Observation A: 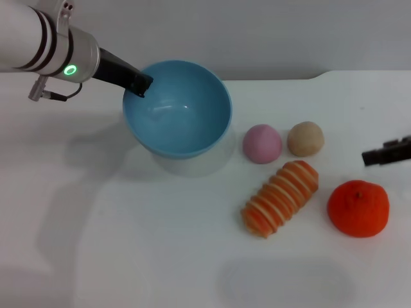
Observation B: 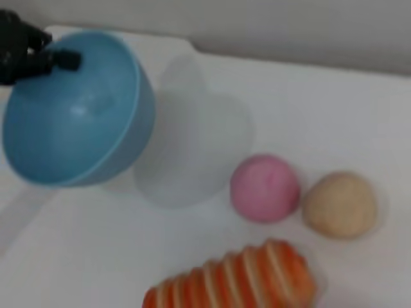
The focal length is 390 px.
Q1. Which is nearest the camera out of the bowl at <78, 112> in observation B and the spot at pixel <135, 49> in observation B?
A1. the bowl at <78, 112> in observation B

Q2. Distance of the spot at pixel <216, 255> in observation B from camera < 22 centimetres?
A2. nope

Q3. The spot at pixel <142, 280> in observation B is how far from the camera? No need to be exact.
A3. about 47 centimetres

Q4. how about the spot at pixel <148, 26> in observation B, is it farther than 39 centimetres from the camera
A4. yep

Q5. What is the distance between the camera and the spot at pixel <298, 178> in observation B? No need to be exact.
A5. about 48 centimetres

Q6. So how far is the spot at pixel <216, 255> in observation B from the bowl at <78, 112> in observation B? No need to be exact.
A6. about 24 centimetres

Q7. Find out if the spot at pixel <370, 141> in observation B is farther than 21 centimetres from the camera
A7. yep

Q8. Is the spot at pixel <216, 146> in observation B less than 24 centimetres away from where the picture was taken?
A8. nope

